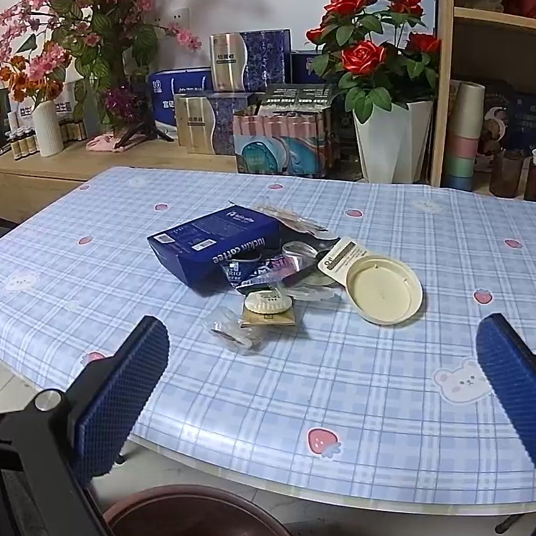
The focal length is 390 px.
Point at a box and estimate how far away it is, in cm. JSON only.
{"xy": [192, 250], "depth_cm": 44.8}
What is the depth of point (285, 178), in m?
0.792
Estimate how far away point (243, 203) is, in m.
0.684
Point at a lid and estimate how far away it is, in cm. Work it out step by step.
Location: (384, 287)
Edges: (364, 256), (404, 320)
Apparent span = sqrt((404 - 364)^2 + (320 - 256)^2) = 75 px
Actual span: about 9.0 cm
Distance = focal length * actual span / apparent span = 390 * 9.0 / 75 = 46.8 cm
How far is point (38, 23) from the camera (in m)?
0.839
